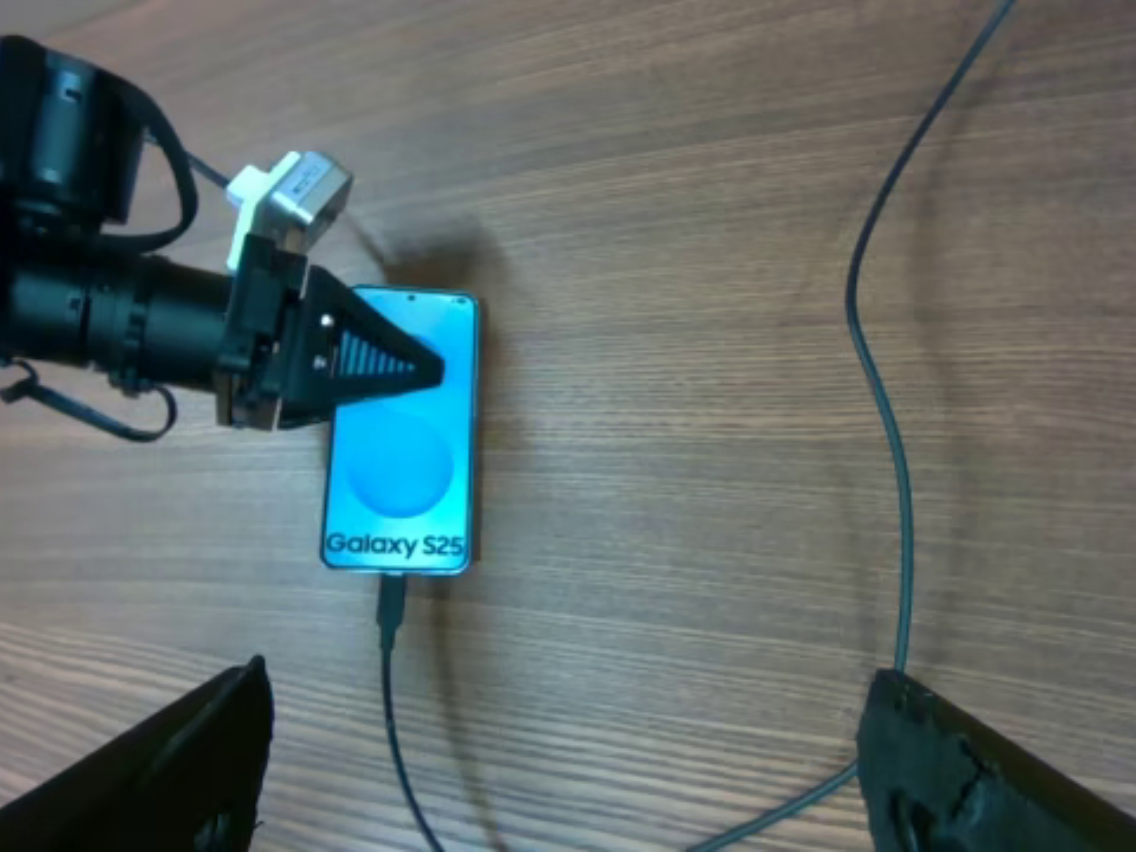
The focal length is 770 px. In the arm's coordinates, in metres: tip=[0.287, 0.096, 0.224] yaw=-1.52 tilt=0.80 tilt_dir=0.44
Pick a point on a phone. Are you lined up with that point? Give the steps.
Phone: pixel (396, 528)
Spot straight below the gripper: (783, 675)
Error right in the picture: about -0.170 m
Error up in the picture: about 0.066 m
Picture right, in the arm's axes = (cos(yaw), sin(yaw)) = (cos(-1.52), sin(-1.52)) = (0.051, -0.999)
Picture up, in the arm's axes = (-sin(yaw), cos(yaw)) = (0.999, 0.051)
Move = error right * picture right + error up * picture up = -0.170 * (0.051, -0.999) + 0.066 * (0.999, 0.051) = (0.057, 0.173) m
New position = tip + move = (0.287, 0.096) + (0.057, 0.173) = (0.344, 0.269) m
Distance to move = sqrt(0.057^2 + 0.173^2) = 0.182 m
Lined up (within 0.02 m)? 0.182 >= 0.02, so no
